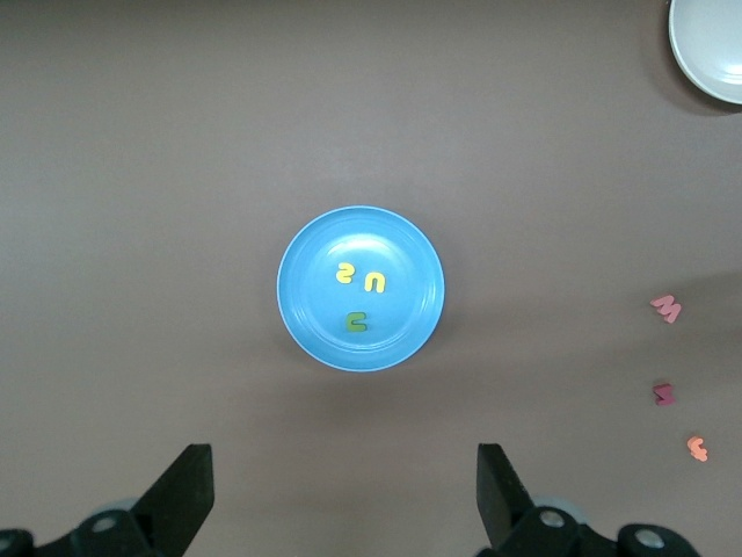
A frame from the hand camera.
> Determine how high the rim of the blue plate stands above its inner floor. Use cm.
1.6
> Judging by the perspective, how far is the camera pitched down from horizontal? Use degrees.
84
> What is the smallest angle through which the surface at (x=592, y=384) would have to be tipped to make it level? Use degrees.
0
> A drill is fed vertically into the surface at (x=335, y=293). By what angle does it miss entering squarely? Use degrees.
1
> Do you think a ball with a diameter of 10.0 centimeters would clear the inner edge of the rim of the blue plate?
Yes.
